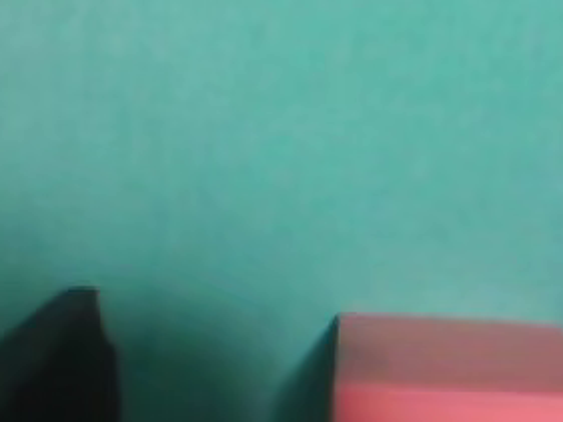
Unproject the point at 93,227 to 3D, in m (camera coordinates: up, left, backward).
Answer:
(-0.002, 0.025, -0.136)

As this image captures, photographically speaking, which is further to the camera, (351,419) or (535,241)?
(535,241)

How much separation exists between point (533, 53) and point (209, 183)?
47mm

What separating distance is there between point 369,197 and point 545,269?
0.026 metres

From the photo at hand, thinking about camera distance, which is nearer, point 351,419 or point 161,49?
point 351,419

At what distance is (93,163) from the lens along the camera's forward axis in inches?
5.30

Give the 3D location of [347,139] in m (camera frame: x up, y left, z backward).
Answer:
(0.009, -0.009, -0.131)

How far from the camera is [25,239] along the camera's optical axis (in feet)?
0.449

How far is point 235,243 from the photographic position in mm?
134

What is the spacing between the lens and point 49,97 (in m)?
0.134

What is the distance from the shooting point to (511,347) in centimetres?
12.1

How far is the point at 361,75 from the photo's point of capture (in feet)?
0.427

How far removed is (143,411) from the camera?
139 mm

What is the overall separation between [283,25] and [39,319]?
48 millimetres

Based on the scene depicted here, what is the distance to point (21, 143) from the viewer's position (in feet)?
0.443

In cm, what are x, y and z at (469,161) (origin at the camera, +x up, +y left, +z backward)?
(0.6, -2.5, -13.0)

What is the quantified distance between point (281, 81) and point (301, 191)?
0.049 feet

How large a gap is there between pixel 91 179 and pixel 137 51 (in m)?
0.018

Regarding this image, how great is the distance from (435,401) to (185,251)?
4.4 centimetres

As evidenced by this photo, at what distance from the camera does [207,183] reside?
134 millimetres

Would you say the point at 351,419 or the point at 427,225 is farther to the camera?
the point at 427,225
